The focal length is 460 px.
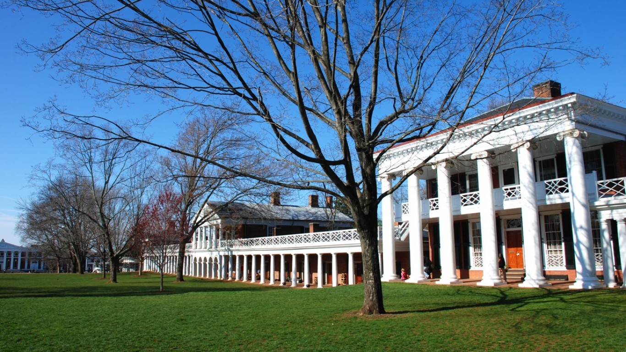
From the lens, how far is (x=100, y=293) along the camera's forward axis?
23906 mm

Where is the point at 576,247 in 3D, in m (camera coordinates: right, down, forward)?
(9.36, 2.53, 16.47)

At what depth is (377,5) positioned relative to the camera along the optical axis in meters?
11.1

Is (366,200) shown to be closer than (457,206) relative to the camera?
Yes

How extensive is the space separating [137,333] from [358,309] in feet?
19.7

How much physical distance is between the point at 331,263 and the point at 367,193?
1102 inches

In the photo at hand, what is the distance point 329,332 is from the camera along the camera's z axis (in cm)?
962

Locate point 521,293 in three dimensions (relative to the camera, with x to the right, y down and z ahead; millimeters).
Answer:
(7178, 4051, 15961)

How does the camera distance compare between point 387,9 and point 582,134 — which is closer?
point 387,9

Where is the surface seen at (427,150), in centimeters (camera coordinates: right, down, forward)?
(539, -122, 2184)

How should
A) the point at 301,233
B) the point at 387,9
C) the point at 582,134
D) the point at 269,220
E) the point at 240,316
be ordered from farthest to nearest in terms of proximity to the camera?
the point at 301,233
the point at 269,220
the point at 582,134
the point at 240,316
the point at 387,9

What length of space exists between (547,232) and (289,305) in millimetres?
13540

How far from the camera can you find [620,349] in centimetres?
802

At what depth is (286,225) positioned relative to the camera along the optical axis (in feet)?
164

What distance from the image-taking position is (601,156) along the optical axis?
64.0 ft

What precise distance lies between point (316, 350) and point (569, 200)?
13677 mm

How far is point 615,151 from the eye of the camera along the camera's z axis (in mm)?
19047

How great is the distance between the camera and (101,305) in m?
15.1

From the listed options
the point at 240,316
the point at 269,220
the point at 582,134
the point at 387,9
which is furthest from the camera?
the point at 269,220

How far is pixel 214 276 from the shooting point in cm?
5009

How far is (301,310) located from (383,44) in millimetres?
7627

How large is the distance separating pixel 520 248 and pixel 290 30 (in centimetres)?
1808

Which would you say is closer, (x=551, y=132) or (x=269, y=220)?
(x=551, y=132)
